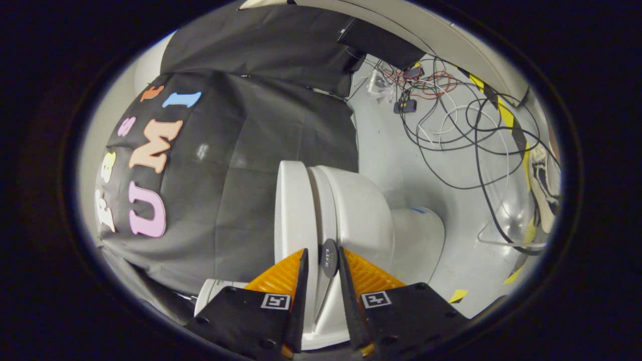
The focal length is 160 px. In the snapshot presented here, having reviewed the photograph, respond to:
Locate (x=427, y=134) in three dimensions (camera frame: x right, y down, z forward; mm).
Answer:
(308, -182, 404)

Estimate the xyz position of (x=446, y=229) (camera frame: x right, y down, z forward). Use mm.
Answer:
(306, 122, 318)

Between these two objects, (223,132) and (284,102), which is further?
(284,102)

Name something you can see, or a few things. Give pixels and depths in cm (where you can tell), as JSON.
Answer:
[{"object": "floor", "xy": [386, 150], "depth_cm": 61.7}, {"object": "toilet lid", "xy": [292, 210]}]

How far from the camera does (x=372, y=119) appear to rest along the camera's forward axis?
2.418ft

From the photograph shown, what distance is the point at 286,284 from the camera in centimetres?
8.1

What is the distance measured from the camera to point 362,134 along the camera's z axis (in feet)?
2.713

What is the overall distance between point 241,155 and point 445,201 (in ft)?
2.587

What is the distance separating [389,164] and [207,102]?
100.6cm

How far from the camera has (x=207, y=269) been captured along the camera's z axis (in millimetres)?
486

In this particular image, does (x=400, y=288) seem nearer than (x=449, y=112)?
Yes

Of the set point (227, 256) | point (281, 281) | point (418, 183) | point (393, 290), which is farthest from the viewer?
point (227, 256)

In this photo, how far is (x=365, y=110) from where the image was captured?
31.65 inches

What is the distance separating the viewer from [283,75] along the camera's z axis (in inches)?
32.91

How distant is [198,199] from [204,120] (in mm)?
457

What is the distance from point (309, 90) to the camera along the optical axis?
901 millimetres

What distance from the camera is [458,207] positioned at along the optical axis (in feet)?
0.979

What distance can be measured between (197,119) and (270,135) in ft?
1.416
